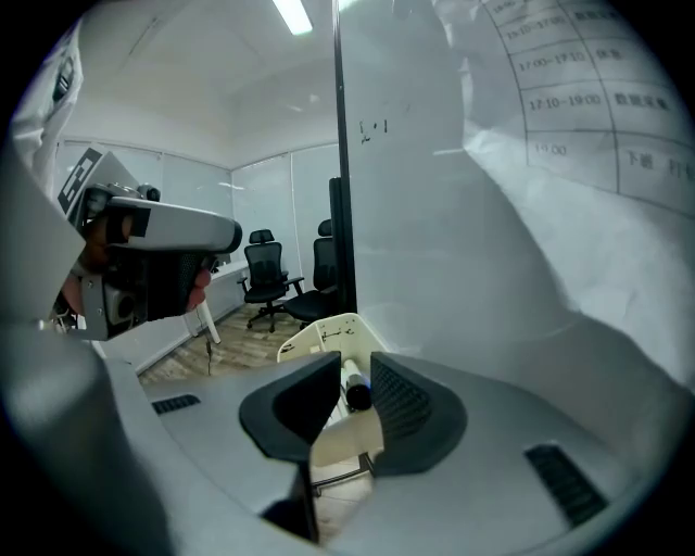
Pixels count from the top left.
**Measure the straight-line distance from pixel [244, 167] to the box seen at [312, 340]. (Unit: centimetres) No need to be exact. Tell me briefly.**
That's roughly 307 cm.

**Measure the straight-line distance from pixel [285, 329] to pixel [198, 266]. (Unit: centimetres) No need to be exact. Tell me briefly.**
That's roughly 191 cm.

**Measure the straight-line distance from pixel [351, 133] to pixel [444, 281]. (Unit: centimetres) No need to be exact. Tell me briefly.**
That's roughly 17 cm.

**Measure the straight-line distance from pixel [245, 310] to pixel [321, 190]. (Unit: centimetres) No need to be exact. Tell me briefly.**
That's roughly 206 cm.

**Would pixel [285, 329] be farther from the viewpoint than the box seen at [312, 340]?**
Yes.

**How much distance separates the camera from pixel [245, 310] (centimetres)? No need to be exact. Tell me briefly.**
About 220 cm from the camera.

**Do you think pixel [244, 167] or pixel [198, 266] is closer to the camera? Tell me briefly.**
Pretty sure it's pixel [198, 266].

